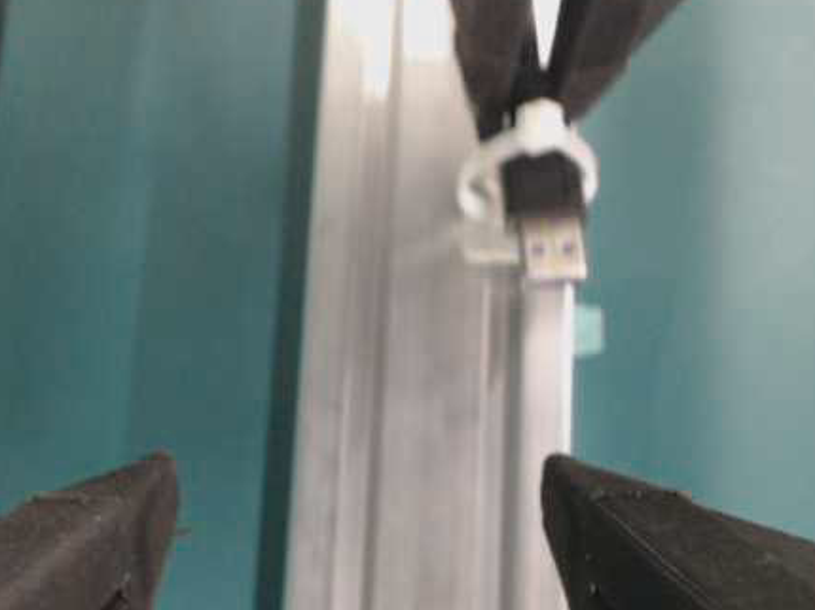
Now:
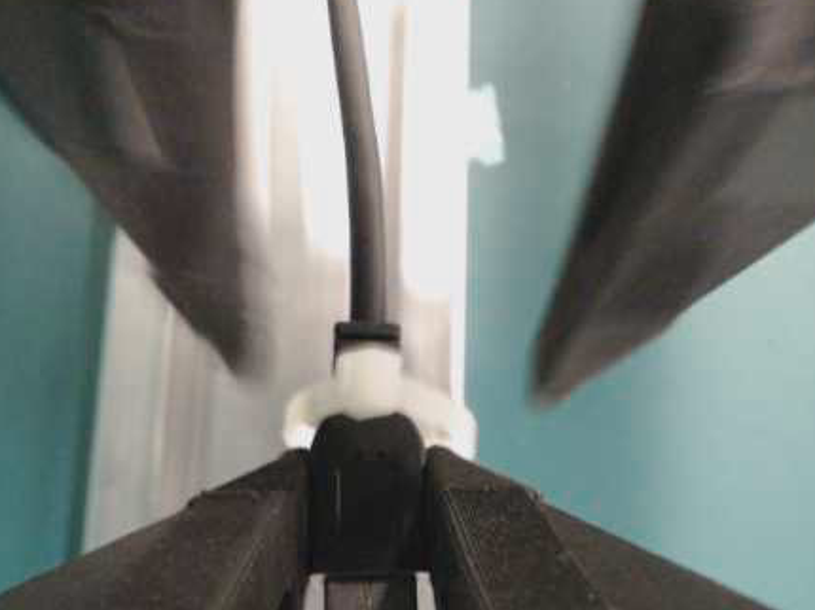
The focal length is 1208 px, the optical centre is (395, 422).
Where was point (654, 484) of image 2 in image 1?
[716, 264]
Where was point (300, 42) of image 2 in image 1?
out of view
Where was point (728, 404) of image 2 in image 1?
[773, 208]
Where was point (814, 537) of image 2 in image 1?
out of view
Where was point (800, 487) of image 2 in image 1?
out of view
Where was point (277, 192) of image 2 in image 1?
[441, 41]
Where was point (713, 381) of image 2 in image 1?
[762, 191]
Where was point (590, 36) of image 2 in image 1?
out of view
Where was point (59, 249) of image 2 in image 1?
[273, 88]
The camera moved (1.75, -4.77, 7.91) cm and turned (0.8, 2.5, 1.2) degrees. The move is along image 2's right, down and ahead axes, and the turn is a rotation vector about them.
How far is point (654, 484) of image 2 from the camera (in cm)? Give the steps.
Match in image 1: (716, 264)
Lens distortion: small
Without the rotation = (716, 264) rotated by (-0.8, -2.5, -1.2) degrees = (657, 277)
Shift in y = 277 - 484 = -207 px
Pixels from centre = 277 - 422 = -145 px
Depth = (focal length * move down - pixels from centre * move ahead) / shift = (1208 * (-4.77) - (-145) * 7.91) / (-207) = (-5762.16 - (-1146.95)) / (-207) = -4615.21 / (-207) = 22.3 cm
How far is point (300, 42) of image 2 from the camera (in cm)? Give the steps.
Match in image 1: out of view, so can't triangulate
Depth ~ 22.3 cm
